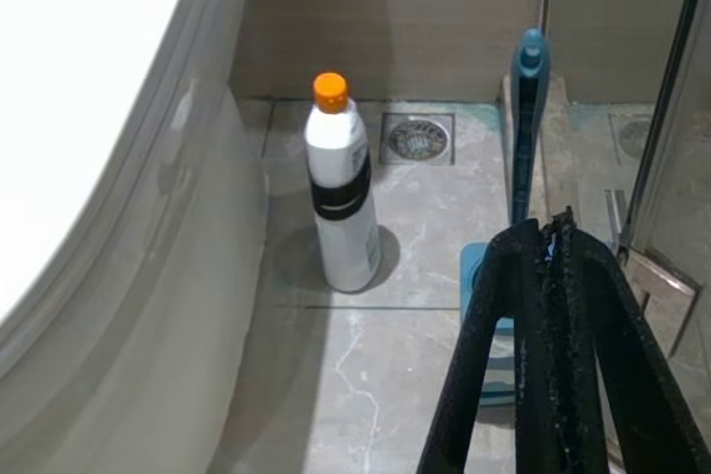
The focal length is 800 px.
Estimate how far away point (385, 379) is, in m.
0.815
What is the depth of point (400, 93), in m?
1.034
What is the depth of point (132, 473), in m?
0.644
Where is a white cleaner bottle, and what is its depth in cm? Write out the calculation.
Location: (334, 129)
Endpoints: (311, 185), (370, 178)
Span in the image = √((370 - 311)² + (185 - 178)²) = 59 px
Real span ≈ 5.6 cm
Distance from the camera = focal length × real span / span in the image = 800 × 5.6 / 59 = 75.9 cm
